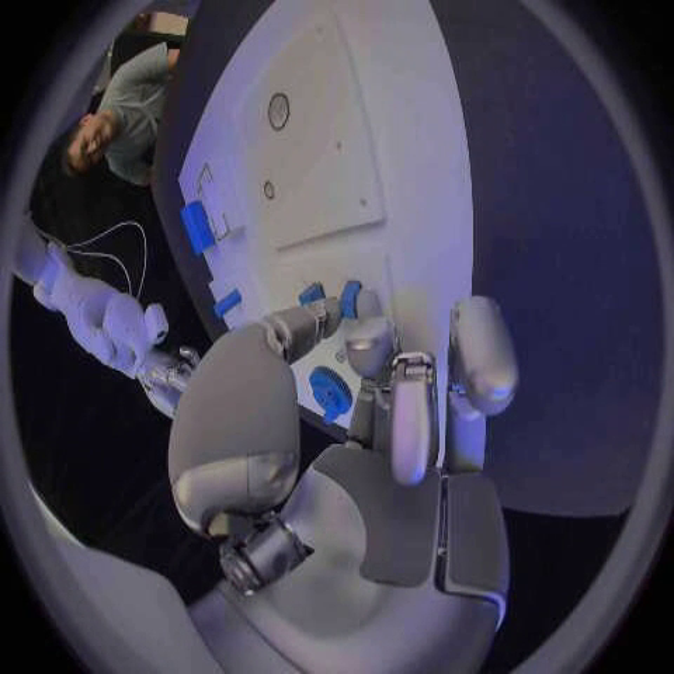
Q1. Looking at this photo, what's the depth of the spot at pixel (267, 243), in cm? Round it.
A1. approximately 17 centimeters

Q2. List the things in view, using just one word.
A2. Unclear: a list of several things does not fit in one word, but the main one is "robot".

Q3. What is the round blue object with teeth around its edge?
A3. It is a blue gear.

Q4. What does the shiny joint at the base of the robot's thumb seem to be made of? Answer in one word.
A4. Metal

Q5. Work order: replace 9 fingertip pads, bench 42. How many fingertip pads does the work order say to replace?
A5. 9 fingertip pads

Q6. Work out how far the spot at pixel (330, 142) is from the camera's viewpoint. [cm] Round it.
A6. approximately 9 centimeters

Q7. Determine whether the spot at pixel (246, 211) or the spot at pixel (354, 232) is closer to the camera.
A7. the spot at pixel (354, 232)

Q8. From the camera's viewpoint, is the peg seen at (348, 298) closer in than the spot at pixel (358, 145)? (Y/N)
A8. N

